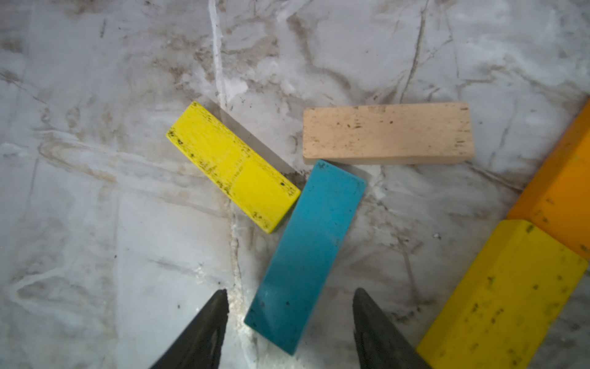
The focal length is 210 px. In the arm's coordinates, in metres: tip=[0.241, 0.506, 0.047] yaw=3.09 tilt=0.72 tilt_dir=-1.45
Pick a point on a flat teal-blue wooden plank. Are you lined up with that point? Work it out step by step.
Flat teal-blue wooden plank: pixel (308, 243)
Where the gripper would land if lowered vertically: (295, 295)
Gap right in the image ≈ 0.007 m
Gap up in the image ≈ 0.023 m
Image right, in the arm's axes = (cos(yaw), sin(yaw)) = (cos(3.09), sin(3.09)) = (-0.999, 0.052)
Image up, in the arm's axes = (-sin(yaw), cos(yaw)) = (-0.052, -0.999)
Move = gap right · image right + gap up · image up = 0.007 · (-0.999, 0.052) + 0.023 · (-0.052, -0.999) = (-0.008, -0.023) m
New position = tip + move = (0.241, 0.506) + (-0.008, -0.023) = (0.233, 0.483) m
Length of the move = √((-0.008)² + (-0.023)²) = 0.024 m
Lined up (within 0.02 m)? 0.024 ≥ 0.02, so no
